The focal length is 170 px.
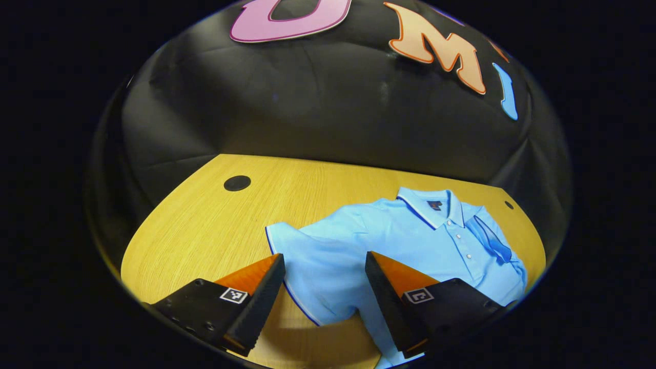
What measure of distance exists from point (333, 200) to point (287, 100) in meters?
0.240

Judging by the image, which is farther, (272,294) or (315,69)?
(315,69)

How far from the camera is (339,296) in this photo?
130 mm

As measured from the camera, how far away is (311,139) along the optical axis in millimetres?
341

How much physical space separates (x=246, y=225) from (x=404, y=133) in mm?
368

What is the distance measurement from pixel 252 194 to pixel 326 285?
0.664ft

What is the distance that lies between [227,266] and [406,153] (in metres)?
0.424

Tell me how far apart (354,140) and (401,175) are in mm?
147

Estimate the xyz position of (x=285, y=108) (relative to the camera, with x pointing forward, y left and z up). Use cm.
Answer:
(28.9, 8.6, 18.6)

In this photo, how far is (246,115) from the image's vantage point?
29.2 centimetres

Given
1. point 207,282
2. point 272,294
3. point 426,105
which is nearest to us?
point 207,282

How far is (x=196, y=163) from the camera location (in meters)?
0.329

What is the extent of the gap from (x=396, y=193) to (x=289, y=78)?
0.337m

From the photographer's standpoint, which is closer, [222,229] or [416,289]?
[416,289]

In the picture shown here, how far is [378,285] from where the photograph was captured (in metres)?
0.103

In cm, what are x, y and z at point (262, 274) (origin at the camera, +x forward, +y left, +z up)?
(10.2, 5.0, -7.4)

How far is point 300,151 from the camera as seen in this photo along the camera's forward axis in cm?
36.3

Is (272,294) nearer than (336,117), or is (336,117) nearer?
(272,294)

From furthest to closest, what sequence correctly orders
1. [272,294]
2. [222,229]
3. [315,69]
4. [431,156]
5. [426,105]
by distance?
1. [431,156]
2. [426,105]
3. [315,69]
4. [222,229]
5. [272,294]

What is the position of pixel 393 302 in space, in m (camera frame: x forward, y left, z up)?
(0.070, -0.039, -0.077)

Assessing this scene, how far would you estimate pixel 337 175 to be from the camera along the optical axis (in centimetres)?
33.6

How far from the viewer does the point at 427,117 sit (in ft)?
0.952

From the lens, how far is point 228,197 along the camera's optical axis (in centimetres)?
24.6
